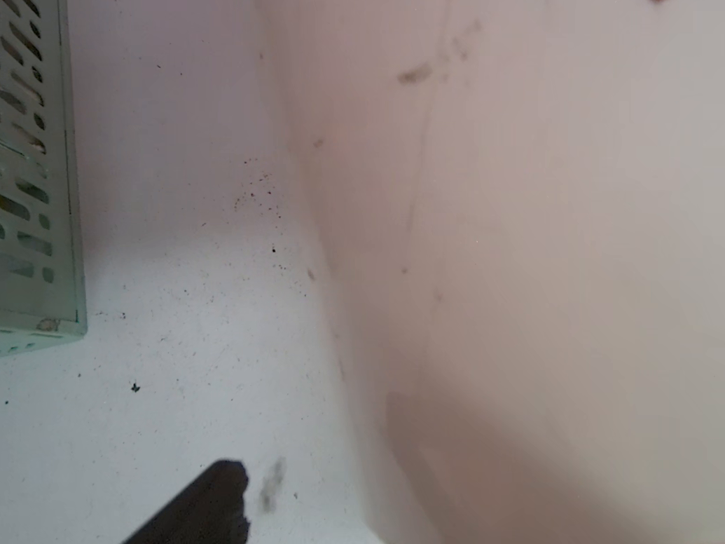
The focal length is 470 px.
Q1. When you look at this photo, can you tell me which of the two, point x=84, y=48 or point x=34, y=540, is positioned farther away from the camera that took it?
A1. point x=84, y=48

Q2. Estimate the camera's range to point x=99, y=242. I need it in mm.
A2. 281

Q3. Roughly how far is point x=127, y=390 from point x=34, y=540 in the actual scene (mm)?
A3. 66

